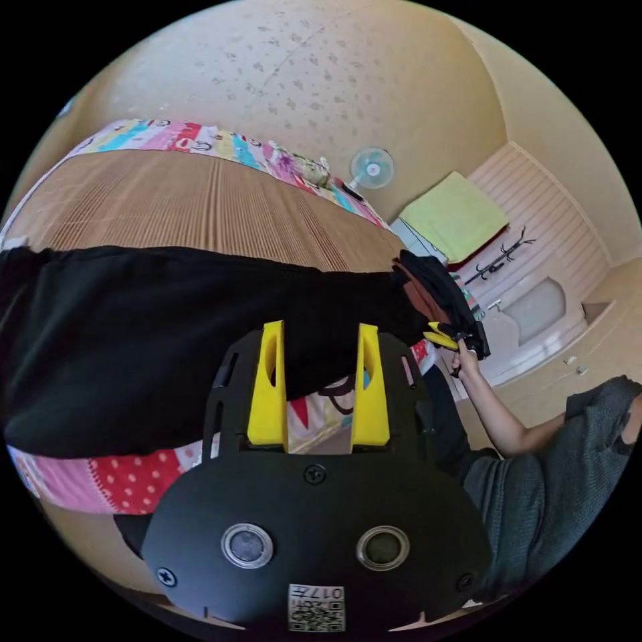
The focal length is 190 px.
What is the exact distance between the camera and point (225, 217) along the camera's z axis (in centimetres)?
33.7

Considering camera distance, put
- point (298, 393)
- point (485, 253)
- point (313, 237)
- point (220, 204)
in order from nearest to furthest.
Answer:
point (298, 393) → point (220, 204) → point (313, 237) → point (485, 253)

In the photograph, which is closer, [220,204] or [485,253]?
[220,204]

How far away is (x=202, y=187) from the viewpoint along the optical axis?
1.122 feet

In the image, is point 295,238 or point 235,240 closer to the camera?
point 235,240

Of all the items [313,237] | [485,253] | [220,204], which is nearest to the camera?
[220,204]

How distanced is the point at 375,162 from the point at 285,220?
1230mm

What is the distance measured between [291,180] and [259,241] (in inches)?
26.60

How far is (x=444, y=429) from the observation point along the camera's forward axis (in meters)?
0.413

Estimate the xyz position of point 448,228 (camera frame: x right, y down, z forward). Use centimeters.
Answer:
(138.2, -111.2, 165.6)

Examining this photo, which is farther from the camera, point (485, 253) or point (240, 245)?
point (485, 253)

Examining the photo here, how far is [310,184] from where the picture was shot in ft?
2.869

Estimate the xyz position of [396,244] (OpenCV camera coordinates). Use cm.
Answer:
(46.2, -53.8, 109.3)

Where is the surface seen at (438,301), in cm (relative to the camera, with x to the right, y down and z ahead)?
(41.8, -9.6, 61.5)

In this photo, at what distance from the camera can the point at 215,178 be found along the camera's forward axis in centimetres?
39.1

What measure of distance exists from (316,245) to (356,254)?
0.197m

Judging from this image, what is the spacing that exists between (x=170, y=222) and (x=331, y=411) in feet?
1.430

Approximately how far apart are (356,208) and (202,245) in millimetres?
1105

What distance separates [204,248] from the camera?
27.0 cm

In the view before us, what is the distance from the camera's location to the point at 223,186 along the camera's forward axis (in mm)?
390

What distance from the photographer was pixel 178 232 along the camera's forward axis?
24.9cm

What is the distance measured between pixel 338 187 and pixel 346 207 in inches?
18.60

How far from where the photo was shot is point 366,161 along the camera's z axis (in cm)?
107.6
